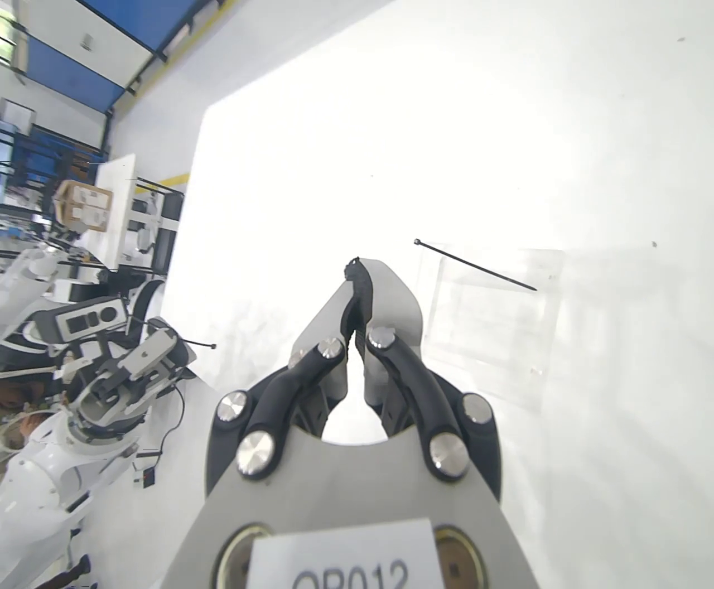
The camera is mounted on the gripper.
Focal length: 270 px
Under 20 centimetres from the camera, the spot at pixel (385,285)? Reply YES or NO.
YES.
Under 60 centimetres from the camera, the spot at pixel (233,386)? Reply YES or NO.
YES.
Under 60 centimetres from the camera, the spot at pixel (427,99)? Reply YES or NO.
YES.
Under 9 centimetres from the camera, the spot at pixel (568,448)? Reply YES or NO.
NO.
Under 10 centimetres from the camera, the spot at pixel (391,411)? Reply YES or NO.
YES.
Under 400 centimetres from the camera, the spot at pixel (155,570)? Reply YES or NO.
YES.
